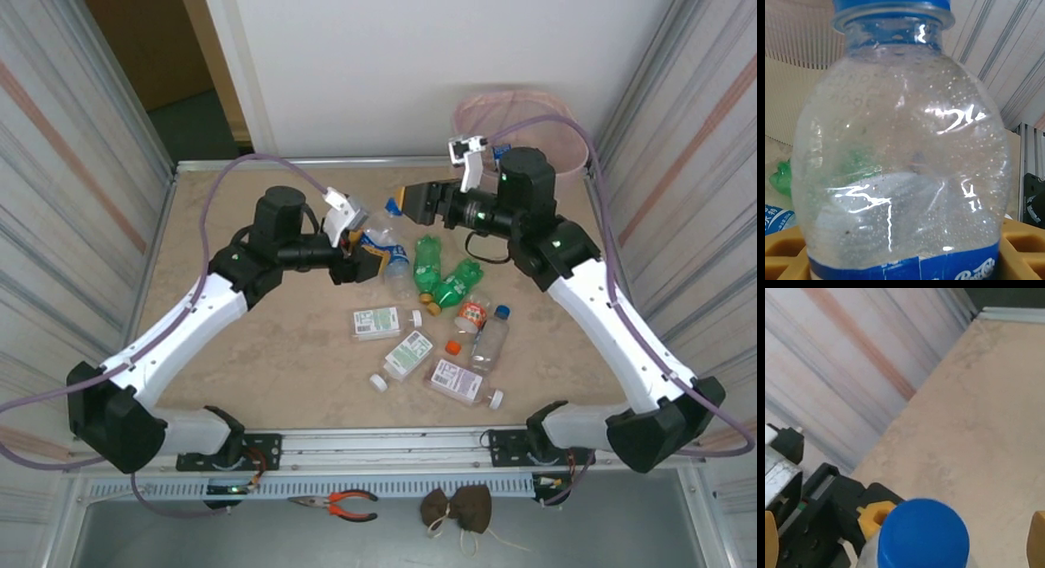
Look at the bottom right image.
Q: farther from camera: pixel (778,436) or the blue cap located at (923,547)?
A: That's pixel (778,436).
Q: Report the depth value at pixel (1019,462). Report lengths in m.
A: Depth: 0.57 m.
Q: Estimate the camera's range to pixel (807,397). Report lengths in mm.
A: Somewhere near 767 mm.
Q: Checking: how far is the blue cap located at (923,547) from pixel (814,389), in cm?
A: Somewhere around 69 cm.
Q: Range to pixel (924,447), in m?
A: It's about 0.71 m away.
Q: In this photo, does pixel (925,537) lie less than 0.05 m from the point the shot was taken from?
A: No
